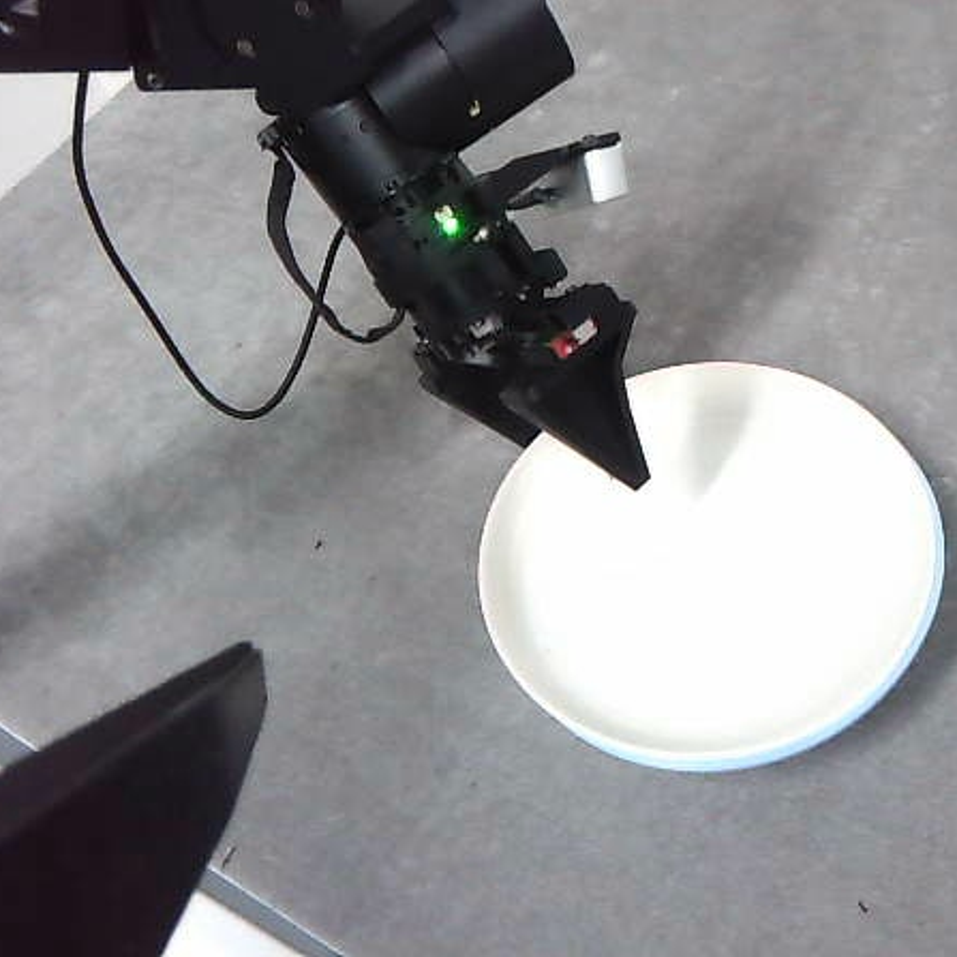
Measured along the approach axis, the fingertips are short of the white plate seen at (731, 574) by 293 mm.
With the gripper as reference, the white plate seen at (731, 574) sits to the right.
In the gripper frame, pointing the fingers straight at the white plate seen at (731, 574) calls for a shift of 52 mm right and 150 mm down.
